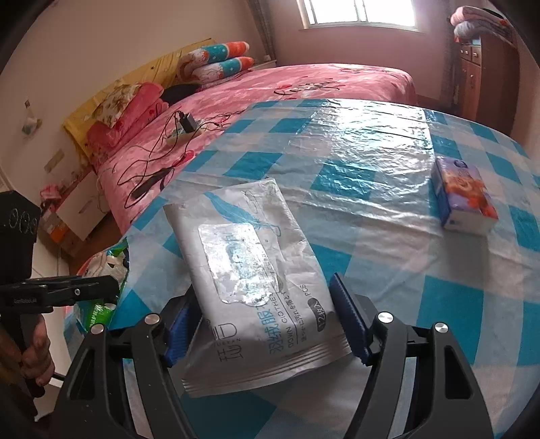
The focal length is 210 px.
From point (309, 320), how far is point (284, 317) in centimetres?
1.2

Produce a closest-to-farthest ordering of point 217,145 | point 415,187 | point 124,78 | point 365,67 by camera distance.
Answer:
point 415,187, point 217,145, point 365,67, point 124,78

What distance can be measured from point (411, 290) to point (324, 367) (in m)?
0.07

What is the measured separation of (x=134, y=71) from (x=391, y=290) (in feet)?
7.89

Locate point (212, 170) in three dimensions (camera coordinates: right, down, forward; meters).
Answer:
(-0.079, -0.072, 0.266)

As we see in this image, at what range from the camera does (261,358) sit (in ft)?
0.27

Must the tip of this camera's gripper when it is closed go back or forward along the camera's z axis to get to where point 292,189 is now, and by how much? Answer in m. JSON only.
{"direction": "forward", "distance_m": 0.069}

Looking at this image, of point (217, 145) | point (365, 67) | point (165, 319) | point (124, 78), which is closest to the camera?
point (165, 319)

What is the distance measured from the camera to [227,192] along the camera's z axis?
135mm

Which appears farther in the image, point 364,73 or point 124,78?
point 124,78

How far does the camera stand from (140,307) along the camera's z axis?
15.0 cm

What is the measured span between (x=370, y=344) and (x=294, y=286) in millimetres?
48

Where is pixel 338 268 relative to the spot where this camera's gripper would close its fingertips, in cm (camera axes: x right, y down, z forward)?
(4.4, -0.6, 0.5)

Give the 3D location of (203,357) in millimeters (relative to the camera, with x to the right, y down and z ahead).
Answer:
(-32, 62, 78)

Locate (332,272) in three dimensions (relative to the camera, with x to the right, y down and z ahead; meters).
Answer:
(0.041, 0.033, 0.134)

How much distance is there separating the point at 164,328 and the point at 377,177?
204 mm

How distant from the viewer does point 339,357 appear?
9.1 cm

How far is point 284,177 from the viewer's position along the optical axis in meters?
0.21

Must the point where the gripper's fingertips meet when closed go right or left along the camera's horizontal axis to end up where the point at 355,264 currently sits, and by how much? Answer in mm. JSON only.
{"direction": "right", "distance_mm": 56}

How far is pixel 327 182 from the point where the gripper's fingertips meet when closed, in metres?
0.11

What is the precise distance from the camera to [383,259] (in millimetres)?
129

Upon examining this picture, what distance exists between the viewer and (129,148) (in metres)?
0.96

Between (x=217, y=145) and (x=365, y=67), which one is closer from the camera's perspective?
(x=217, y=145)

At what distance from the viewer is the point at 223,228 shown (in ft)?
0.37

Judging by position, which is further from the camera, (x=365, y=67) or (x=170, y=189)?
(x=365, y=67)

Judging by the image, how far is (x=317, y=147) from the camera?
0.24 m

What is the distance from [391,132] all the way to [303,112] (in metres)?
0.16
